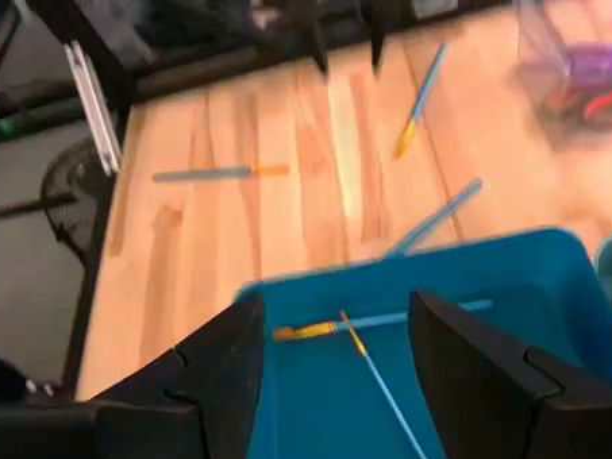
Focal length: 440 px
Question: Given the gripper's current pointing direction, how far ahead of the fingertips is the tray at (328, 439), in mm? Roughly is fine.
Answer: 167

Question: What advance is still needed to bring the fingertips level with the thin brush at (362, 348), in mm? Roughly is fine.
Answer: 211

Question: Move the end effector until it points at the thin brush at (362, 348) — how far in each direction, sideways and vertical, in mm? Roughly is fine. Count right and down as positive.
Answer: +37, +155

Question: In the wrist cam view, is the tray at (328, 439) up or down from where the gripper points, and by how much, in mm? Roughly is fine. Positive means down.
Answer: +208

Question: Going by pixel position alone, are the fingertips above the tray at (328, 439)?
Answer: yes

